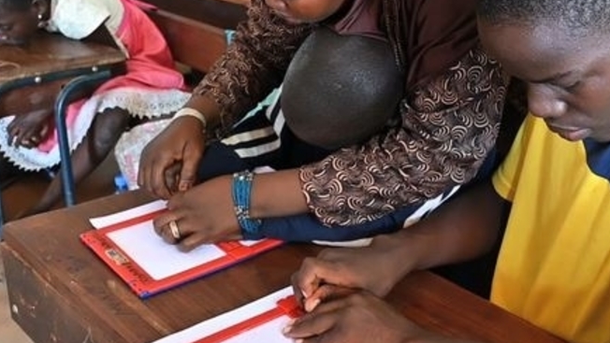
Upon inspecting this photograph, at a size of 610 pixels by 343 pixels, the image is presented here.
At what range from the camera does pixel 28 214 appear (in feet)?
8.78

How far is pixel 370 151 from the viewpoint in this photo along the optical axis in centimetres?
105

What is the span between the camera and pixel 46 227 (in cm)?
119

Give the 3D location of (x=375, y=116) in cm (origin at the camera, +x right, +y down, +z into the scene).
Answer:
(9, -7, 103)

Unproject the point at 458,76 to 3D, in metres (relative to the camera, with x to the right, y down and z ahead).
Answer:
(0.18, -0.11, 0.97)

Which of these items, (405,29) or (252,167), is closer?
(405,29)

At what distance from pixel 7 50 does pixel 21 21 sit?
11 centimetres

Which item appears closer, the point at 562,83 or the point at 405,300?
the point at 562,83

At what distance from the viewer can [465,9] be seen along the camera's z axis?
0.98 metres

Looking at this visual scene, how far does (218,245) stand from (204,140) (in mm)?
256

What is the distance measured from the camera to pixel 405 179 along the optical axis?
1.03 m

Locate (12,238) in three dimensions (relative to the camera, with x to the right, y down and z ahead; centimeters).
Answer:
(-41, 9, 116)

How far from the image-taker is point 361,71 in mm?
1005

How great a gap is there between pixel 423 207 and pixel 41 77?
1.37m

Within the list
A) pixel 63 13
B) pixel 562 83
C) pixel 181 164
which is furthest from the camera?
pixel 63 13

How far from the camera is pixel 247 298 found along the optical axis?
3.35 feet

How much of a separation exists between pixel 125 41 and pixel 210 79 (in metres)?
1.18

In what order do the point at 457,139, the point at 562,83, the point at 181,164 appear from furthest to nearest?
1. the point at 181,164
2. the point at 457,139
3. the point at 562,83

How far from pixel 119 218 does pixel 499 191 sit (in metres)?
0.54

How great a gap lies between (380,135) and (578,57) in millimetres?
338

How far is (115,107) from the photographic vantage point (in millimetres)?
2469

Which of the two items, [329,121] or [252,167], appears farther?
[252,167]

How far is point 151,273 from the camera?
41.9 inches
